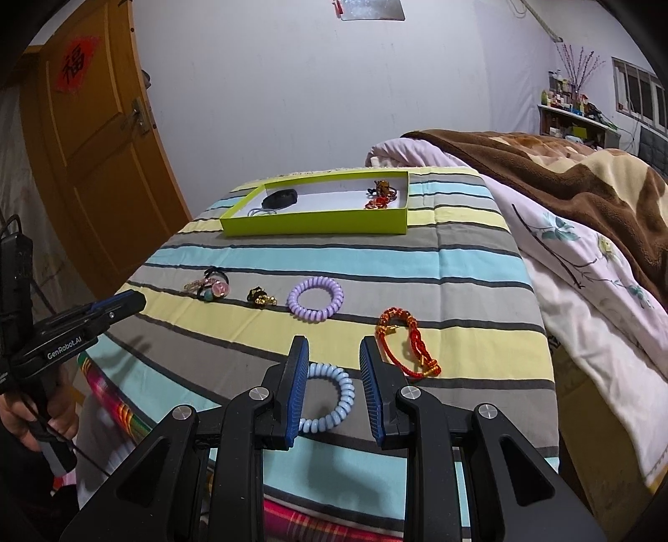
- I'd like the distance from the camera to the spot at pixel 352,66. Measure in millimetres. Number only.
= 1037
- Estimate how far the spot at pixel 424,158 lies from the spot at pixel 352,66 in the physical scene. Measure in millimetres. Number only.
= 959
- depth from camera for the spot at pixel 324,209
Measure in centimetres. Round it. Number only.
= 39
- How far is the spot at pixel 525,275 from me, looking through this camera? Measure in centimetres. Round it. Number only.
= 21
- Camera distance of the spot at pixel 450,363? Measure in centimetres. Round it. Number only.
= 16
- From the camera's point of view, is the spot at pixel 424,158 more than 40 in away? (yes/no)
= no
